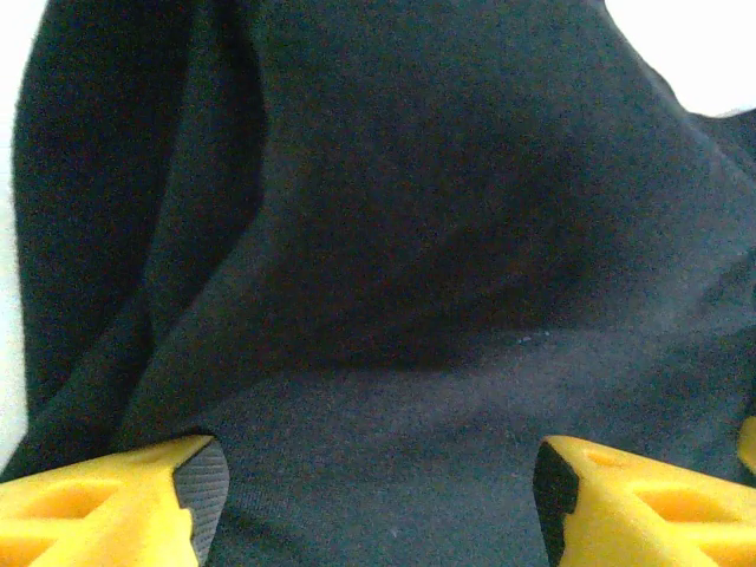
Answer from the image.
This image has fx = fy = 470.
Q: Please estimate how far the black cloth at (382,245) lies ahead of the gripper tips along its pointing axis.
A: Around 0.032 m
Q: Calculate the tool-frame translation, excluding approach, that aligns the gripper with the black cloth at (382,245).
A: Right by 0.002 m, up by 0.033 m
